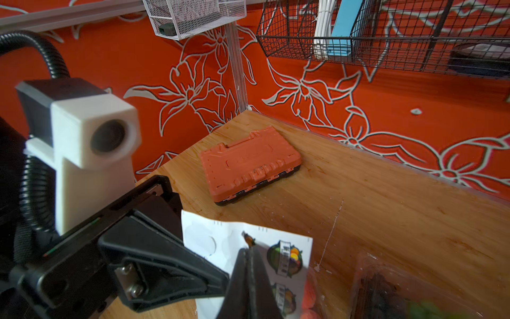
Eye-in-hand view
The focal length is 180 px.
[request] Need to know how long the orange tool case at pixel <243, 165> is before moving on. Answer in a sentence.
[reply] From one end to the other, the orange tool case at pixel <243, 165> is roughly 26.3 centimeters.
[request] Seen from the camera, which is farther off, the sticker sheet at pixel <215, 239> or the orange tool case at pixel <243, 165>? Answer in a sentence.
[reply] Ranking the sticker sheet at pixel <215, 239> and the orange tool case at pixel <243, 165> by depth, the farther comes out as the orange tool case.
